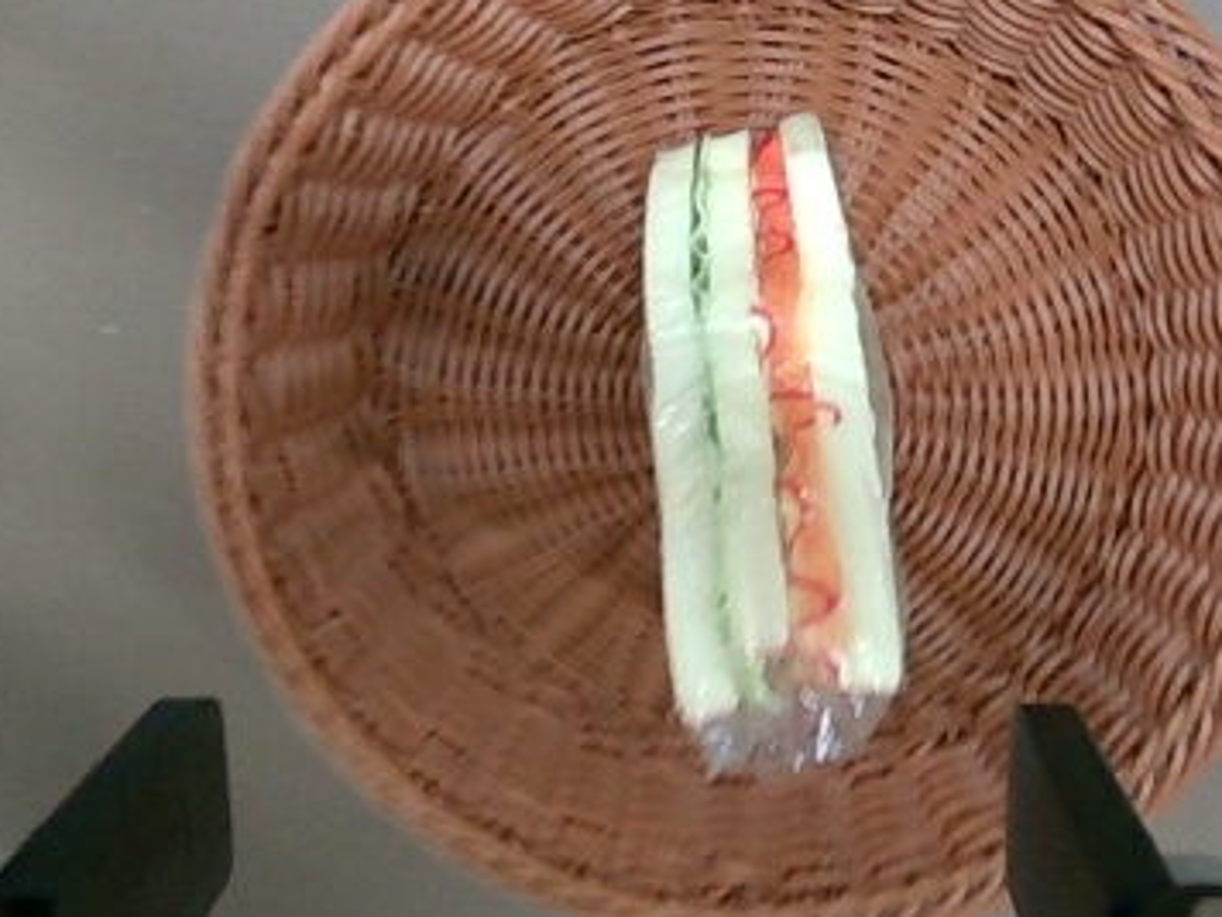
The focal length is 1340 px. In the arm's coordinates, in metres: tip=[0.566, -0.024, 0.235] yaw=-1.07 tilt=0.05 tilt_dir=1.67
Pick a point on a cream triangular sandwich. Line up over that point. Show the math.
Cream triangular sandwich: pixel (774, 451)
Going straight down, the gripper lands at: (698, 446)
Error right in the image ≈ 0.017 m
Error up in the image ≈ -0.001 m
Image right, in the arm's axes = (cos(yaw), sin(yaw)) = (cos(-1.07), sin(-1.07)) = (0.480, -0.877)
Image up, in the arm's axes = (-sin(yaw), cos(yaw)) = (0.877, 0.480)
Move = error right · image right + error up · image up = 0.017 · (0.480, -0.877) + (-0.001) · (0.877, 0.480) = (0.007, -0.015) m
Target = tip + move = (0.566, -0.024) + (0.007, -0.015) = (0.573, -0.039) m
Distance to move = √(0.007² + (-0.015)²) = 0.017 m
Already lined up (within 0.02 m)? 0.017 < 0.02, so yes
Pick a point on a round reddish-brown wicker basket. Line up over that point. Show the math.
Round reddish-brown wicker basket: pixel (1127, 194)
Going straight down, the gripper lands at: (698, 446)
Error right in the image ≈ 0.111 m
Error up in the image ≈ 0.050 m
Image right, in the arm's axes = (cos(yaw), sin(yaw)) = (cos(-1.07), sin(-1.07)) = (0.480, -0.877)
Image up, in the arm's axes = (-sin(yaw), cos(yaw)) = (0.877, 0.480)
Move = error right · image right + error up · image up = 0.111 · (0.480, -0.877) + 0.050 · (0.877, 0.480) = (0.097, -0.073) m
Target = tip + move = (0.566, -0.024) + (0.097, -0.073) = (0.663, -0.097) m
Distance to move = √(0.097² + (-0.073)²) = 0.121 m
Already lined up (within 0.02 m)? 0.121 ≥ 0.02, so no
